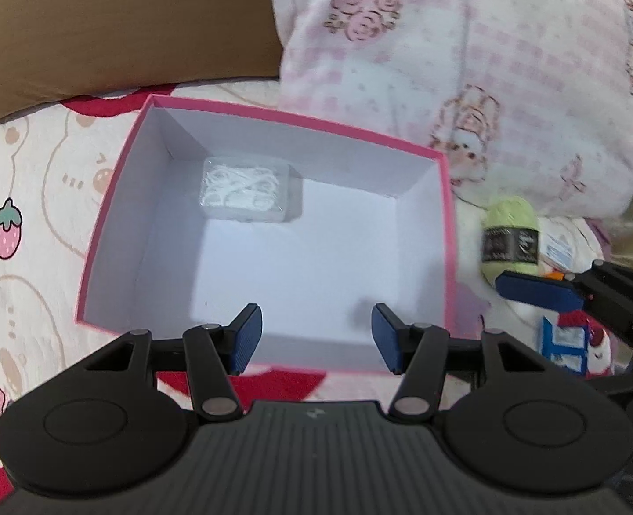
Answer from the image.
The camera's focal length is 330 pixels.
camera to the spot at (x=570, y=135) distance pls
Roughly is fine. 32 centimeters
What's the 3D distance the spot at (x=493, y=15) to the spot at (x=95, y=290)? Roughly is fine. 44 centimeters
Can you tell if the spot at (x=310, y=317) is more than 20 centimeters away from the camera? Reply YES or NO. YES
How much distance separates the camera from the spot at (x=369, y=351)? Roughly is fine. 34 centimeters
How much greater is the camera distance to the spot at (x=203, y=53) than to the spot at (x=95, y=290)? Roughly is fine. 10 centimeters
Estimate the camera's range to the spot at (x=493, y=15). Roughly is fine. 23 centimeters
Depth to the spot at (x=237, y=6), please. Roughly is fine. 26 centimeters
